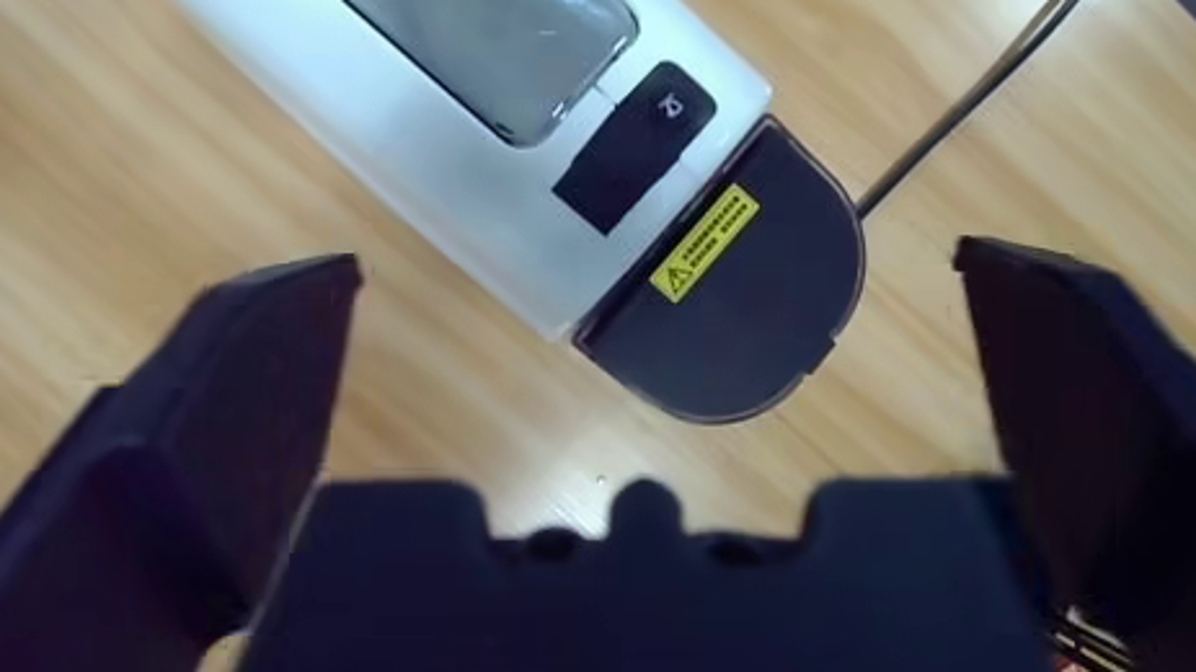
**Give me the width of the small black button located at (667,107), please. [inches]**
Something like 0.8 in.

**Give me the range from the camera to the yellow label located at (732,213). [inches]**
I'd say 10.2 in.

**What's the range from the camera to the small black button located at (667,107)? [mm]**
About 203 mm.

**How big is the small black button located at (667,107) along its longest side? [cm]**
It measures roughly 4.6 cm.

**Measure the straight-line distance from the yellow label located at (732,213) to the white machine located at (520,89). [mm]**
Just about 90 mm.

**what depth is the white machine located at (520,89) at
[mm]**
The white machine located at (520,89) sits about 200 mm away.

